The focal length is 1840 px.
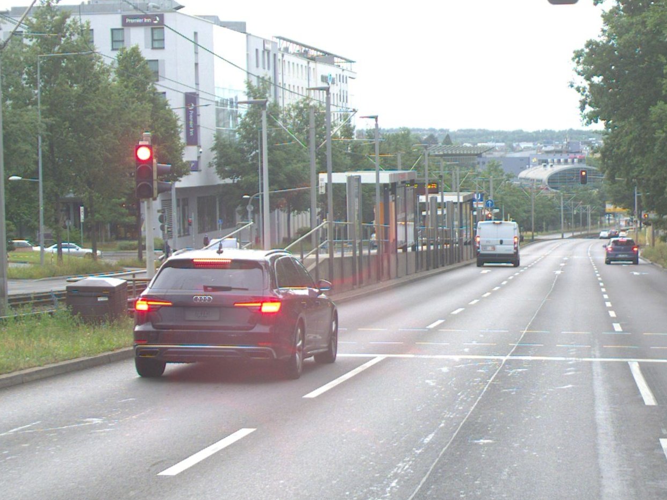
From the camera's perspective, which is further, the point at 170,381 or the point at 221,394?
the point at 170,381

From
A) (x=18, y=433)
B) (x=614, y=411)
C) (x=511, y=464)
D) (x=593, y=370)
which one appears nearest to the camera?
(x=511, y=464)

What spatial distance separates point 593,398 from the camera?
18290 mm

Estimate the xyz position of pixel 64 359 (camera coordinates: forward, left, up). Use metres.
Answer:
(21.31, 3.09, -1.25)

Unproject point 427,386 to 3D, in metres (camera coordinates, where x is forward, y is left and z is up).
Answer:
(19.47, -0.99, -1.43)

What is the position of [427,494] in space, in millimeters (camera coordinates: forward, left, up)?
(11165, -568, -1480)

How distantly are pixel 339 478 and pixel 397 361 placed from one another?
469 inches

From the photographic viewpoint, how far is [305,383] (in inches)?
779

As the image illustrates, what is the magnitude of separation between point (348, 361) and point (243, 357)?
3.83 m

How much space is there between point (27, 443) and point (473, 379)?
24.5 feet

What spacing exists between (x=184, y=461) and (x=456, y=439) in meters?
2.47

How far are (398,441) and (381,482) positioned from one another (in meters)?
2.49

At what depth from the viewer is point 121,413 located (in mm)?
16154

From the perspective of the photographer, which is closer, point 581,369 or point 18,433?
point 18,433

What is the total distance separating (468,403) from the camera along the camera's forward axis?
17643 mm

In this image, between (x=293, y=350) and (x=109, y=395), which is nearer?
(x=109, y=395)

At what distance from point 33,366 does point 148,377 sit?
4.57 feet

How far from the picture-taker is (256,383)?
19845 mm

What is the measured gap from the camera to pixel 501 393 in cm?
1878

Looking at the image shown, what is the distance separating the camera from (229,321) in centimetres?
1936

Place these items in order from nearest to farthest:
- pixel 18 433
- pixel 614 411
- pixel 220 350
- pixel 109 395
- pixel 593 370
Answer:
pixel 18 433 → pixel 614 411 → pixel 109 395 → pixel 220 350 → pixel 593 370

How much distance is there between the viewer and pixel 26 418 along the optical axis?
1565 centimetres

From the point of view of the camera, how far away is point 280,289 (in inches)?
767
